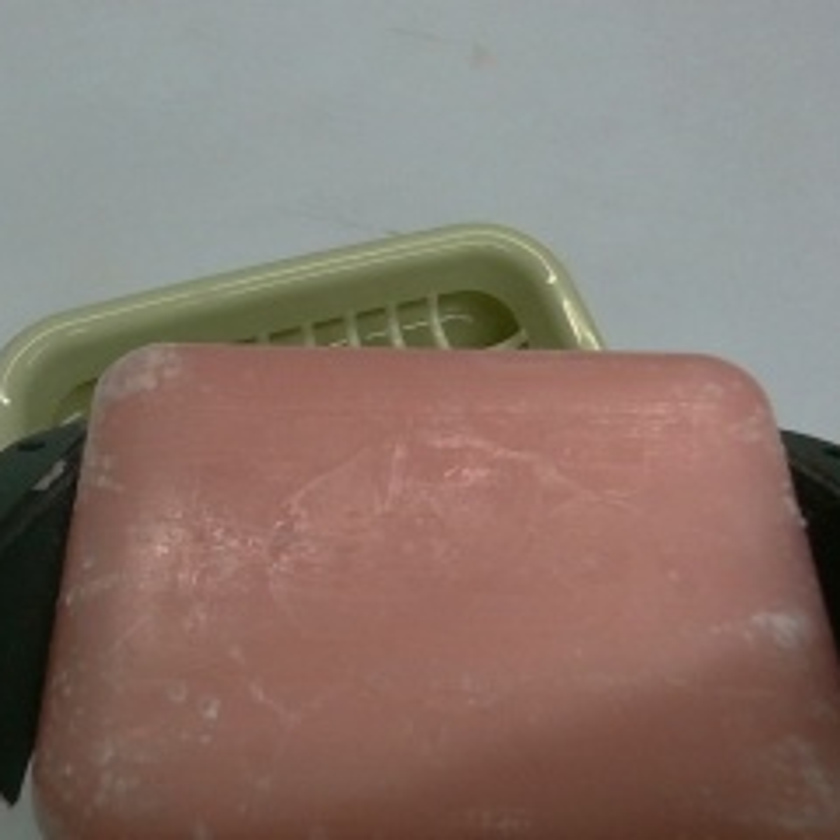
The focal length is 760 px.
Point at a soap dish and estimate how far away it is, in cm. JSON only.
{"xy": [460, 288], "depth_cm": 17.1}
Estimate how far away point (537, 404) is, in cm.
7.3
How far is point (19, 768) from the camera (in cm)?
6.6
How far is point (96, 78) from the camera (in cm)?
21.2
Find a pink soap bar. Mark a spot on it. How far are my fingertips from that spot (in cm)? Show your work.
Where the fingertips would meet: pixel (408, 470), depth ≈ 11.4 cm
Pink soap bar: pixel (442, 621), depth ≈ 6.4 cm
Forward = object depth - fingertip depth = 6.4 - 11.4 = -5.0 cm
Right of the fingertips ≈ -0.1 cm
Down from the fingertips ≈ 0.9 cm
Total distance = sqrt(forward^2 + right^2 + down^2) = sqrt((-5.0)^2 + (-0.1)^2 + 0.9^2) = 5.1 cm
